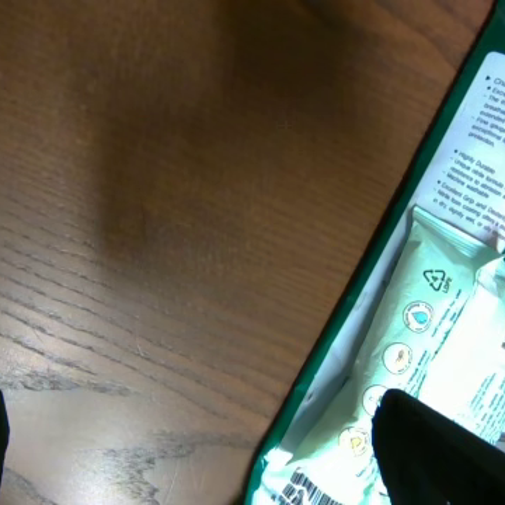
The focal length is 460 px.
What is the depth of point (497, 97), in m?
0.198
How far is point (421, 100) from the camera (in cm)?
20.5
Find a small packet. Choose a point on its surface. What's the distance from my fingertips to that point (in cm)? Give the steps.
Where the fingertips would meet: at (183, 413), depth ≈ 9.5 cm
Small packet: at (469, 320), depth ≈ 18.6 cm
Ahead = object depth - fingertip depth = 18.6 - 9.5 = 9.1 cm
Right of the fingertips ≈ 11.7 cm
Down from the fingertips ≈ -0.6 cm
Straight-line distance = √(ahead² + right² + down²) = √(9.1² + 11.7² + (-0.6)²) = 14.8 cm
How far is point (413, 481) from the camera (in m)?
0.082
